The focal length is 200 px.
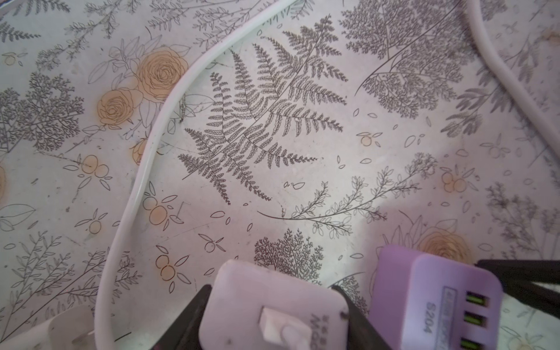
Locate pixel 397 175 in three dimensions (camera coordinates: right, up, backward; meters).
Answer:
(0.089, 0.004, -0.139)

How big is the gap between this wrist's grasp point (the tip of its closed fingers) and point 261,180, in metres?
0.068

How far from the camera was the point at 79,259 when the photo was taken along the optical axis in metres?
0.130

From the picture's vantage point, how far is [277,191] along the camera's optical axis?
137 mm

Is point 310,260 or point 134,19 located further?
point 134,19

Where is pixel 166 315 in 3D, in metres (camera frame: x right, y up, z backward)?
(-0.068, -0.080, -0.126)

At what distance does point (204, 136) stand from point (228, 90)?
3.7cm

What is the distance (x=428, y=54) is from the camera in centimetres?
15.1

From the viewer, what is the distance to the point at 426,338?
101 millimetres

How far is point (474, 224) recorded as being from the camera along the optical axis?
0.136 meters

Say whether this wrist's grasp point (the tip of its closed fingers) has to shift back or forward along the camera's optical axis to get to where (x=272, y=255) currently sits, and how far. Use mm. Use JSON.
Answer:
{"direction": "forward", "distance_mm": 38}

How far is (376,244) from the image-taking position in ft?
0.438

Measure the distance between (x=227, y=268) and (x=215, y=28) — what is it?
16.5 centimetres

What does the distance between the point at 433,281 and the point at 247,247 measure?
10.7 cm

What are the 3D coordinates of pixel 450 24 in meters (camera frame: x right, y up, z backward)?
(0.139, 0.116, -0.154)

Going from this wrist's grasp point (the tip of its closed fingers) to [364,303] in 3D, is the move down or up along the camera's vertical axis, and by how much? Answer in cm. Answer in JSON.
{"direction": "down", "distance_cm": 2.4}

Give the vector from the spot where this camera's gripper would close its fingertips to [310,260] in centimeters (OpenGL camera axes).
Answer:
(2.6, 0.2, -3.8)

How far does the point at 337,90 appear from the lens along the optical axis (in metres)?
0.147

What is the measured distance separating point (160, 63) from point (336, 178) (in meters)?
0.153

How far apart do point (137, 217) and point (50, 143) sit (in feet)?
0.271

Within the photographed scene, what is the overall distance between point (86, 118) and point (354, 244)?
0.208m

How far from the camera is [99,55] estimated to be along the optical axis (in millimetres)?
149

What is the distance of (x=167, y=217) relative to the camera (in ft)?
0.440
